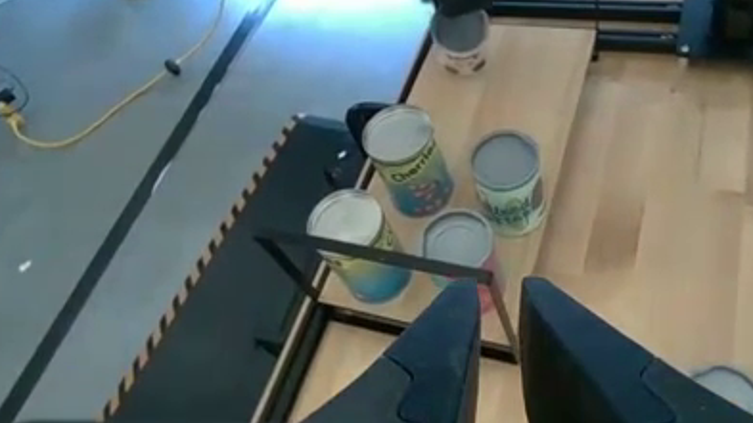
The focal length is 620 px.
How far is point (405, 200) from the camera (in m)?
0.618
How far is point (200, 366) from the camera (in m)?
1.584
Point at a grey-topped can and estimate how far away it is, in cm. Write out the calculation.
Pixel: (504, 163)
Opposite edges: (501, 130), (515, 235)
Size in the image = √((515 − 501)² + (235 − 130)²) = 106 px
Actual size ≈ 10.0 cm
Depth = focal length × actual size / size in the image = 620 × 10.0 / 106 = 58.5 cm
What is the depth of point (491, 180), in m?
0.549
